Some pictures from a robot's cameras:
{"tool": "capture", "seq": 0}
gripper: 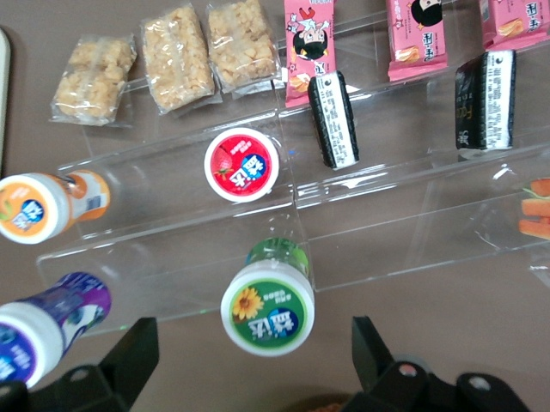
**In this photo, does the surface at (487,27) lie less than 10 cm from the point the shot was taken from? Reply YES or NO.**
NO

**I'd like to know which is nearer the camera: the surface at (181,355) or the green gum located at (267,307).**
The green gum located at (267,307), by the look of it.

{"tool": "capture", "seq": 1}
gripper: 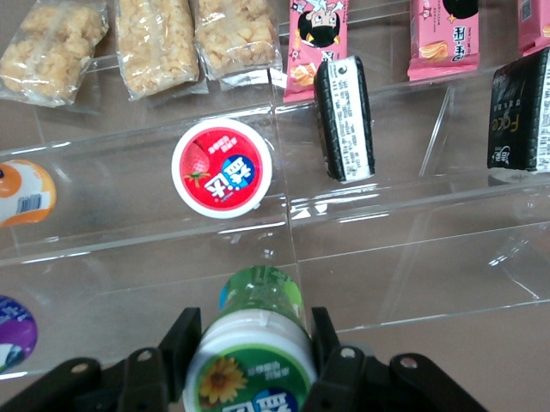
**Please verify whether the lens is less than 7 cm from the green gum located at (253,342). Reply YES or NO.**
NO

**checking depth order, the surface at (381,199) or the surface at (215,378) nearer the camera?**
Going with the surface at (215,378).

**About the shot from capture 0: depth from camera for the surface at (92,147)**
Depth: 41.6 cm.

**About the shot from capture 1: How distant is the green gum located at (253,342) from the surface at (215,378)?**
roughly 2.0 cm

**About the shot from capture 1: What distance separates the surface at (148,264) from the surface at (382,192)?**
It's about 25.7 cm.

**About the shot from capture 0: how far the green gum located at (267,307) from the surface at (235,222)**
My estimate is 9.5 cm.

